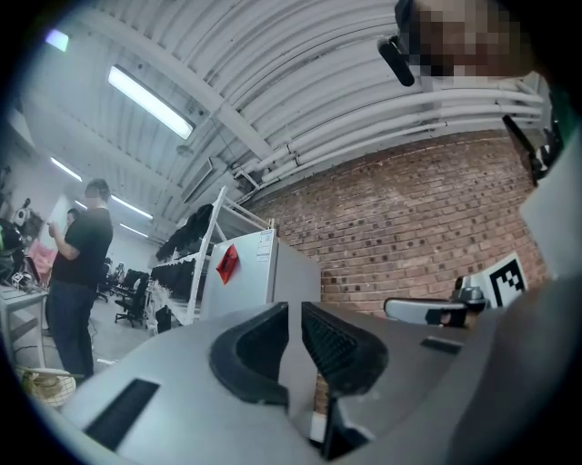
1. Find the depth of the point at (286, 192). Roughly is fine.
The camera is 161 cm from the point at (286, 192).
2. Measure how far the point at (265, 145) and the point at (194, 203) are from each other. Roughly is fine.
My estimate is 163 cm.
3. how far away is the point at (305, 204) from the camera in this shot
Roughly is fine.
137 cm.
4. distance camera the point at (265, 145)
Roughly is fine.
145 cm, roughly.
